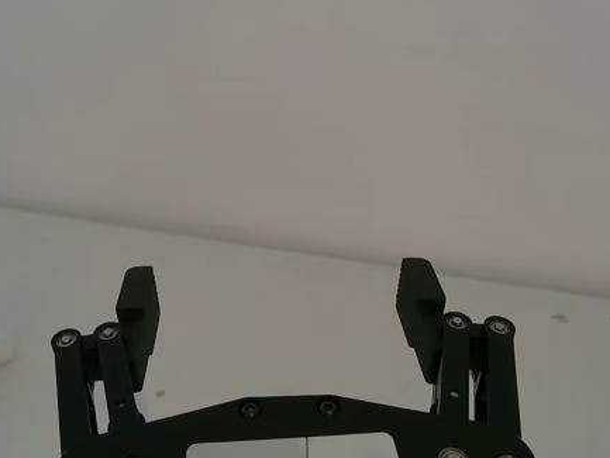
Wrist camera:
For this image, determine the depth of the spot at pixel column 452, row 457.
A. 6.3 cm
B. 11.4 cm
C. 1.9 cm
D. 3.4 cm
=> B
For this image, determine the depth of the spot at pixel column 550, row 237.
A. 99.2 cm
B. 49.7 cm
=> B
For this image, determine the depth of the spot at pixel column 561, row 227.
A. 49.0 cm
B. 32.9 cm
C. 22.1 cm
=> A
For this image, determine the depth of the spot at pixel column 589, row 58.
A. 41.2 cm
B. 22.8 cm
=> A
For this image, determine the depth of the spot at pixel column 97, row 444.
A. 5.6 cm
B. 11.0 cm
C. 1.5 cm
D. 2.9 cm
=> B
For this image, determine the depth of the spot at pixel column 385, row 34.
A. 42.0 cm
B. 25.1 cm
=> A
